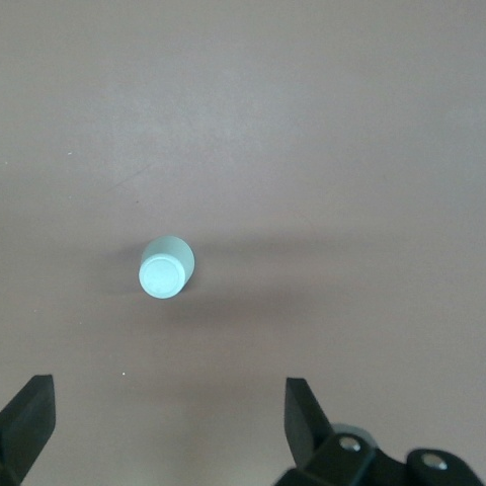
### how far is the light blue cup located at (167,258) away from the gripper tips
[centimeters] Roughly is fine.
The fingertips are 30 cm from the light blue cup located at (167,258).

